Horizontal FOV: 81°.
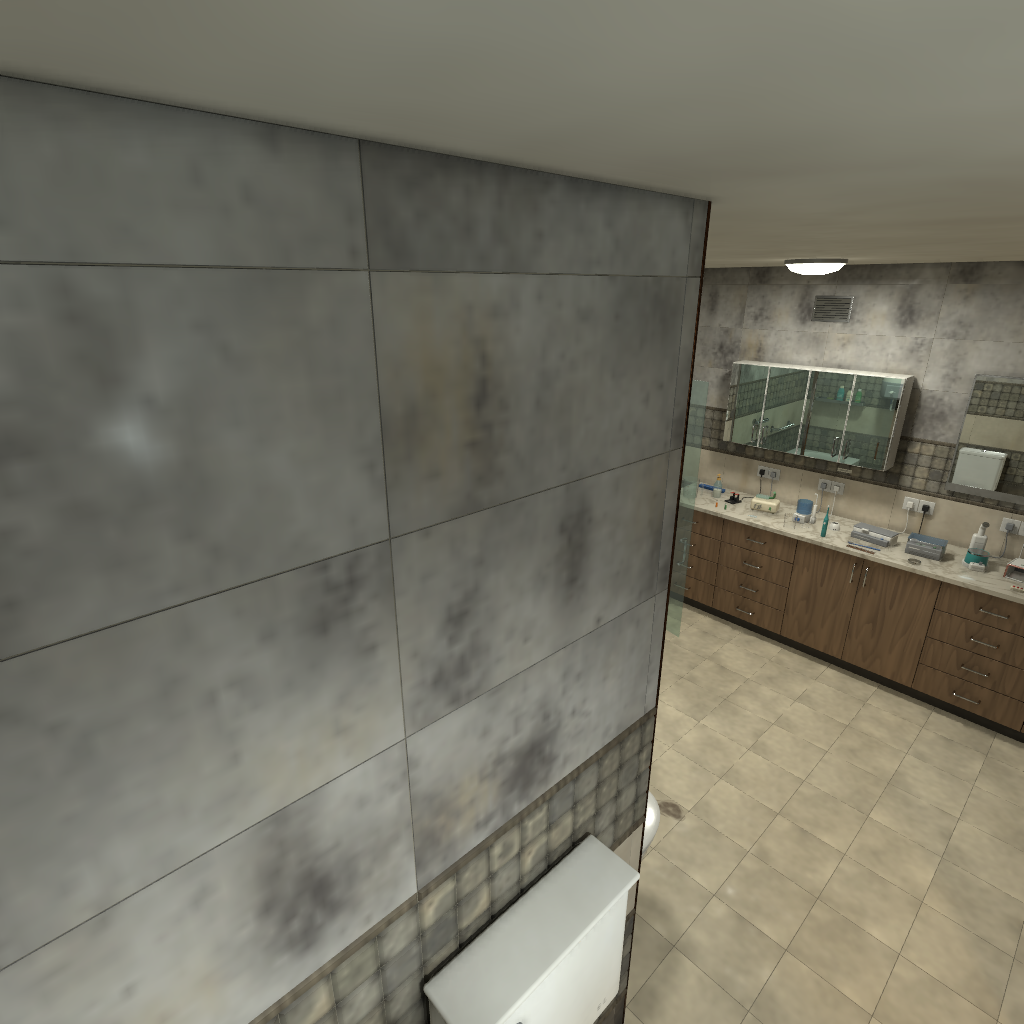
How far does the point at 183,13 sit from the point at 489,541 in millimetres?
621

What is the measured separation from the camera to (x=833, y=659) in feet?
13.036

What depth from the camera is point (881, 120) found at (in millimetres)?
507

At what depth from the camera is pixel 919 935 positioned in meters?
2.321

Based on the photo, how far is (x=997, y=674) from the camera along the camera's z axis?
325.0cm

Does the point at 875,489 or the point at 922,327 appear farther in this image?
the point at 875,489

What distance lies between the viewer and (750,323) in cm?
430.7

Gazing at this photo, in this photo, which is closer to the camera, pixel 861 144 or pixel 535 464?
pixel 861 144

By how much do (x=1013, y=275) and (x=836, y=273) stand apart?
91.1 cm

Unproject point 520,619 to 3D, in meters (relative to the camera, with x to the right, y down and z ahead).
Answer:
(0.013, 0.168, 0.928)

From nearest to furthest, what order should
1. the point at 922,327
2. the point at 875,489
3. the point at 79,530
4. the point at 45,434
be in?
the point at 45,434, the point at 79,530, the point at 922,327, the point at 875,489

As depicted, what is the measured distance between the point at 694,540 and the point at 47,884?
169.66 inches

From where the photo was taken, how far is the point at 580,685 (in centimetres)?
109.9

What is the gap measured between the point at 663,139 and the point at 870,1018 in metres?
2.804

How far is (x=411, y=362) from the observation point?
0.673 meters

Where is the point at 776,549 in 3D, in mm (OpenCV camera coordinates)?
(1782, 253, 4007)

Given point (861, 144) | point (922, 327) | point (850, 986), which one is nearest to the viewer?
point (861, 144)

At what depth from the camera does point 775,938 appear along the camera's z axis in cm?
231.0

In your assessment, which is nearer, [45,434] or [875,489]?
[45,434]

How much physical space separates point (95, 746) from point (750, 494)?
183.33 inches

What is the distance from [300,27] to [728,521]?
424.2 cm

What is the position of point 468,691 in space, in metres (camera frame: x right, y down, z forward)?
(-0.065, 0.268, 0.888)

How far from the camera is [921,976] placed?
2183 millimetres
